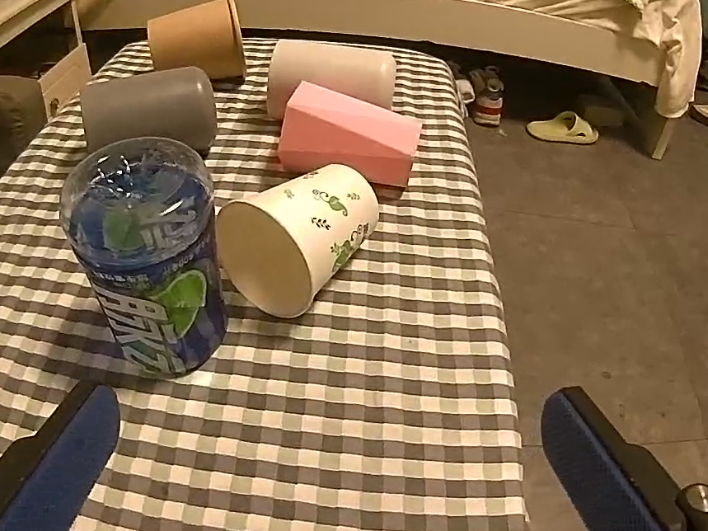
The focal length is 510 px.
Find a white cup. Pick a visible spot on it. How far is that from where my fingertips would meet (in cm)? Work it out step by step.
Where the fingertips would meet: pixel (336, 379), depth ≈ 12.9 cm
White cup: pixel (284, 237), depth ≈ 25.4 cm
Forward = object depth − fingertip depth = 25.4 − 12.9 = 12.5 cm
Right of the fingertips ≈ -2.5 cm
Down from the fingertips ≈ -3.7 cm
Distance = √(forward² + right² + down²) = √(12.5² + (-2.5)² + (-3.7)²) = 13.3 cm
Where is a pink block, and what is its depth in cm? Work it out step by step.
Pixel: (325, 125)
Opposite edges: (283, 122), (415, 152)
Size in pixels = √((415 − 283)² + (152 − 122)²) = 135 px
Physical size ≈ 9.6 cm
Depth = focal length × physical size / size in pixels = 510 × 9.6 / 135 = 36.3 cm
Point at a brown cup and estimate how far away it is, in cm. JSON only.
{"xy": [202, 36], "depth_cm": 44.2}
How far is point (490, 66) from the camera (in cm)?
146.9
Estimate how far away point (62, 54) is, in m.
1.251
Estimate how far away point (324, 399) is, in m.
0.255
